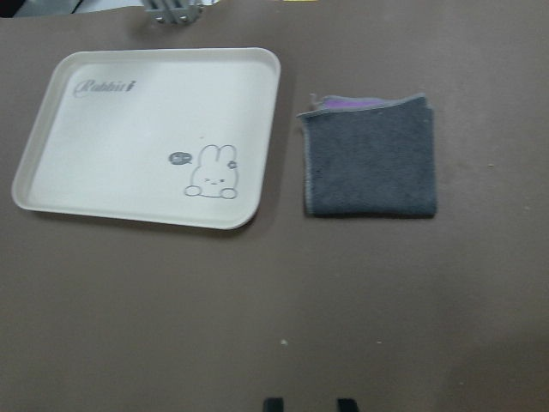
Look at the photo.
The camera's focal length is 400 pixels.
Point (304, 72) or point (375, 183), which one's closer?
point (375, 183)

Point (464, 381) or point (81, 369), which one's closer?
point (464, 381)

Point (411, 296) or point (2, 263), which one's closer?
point (411, 296)

Compute the depth of point (388, 334) in camera coordinates. Report lengths in cm. Digits only.
34

what is distance between point (411, 296) and point (304, 72)
Report lengths in cm. Digits only.
27

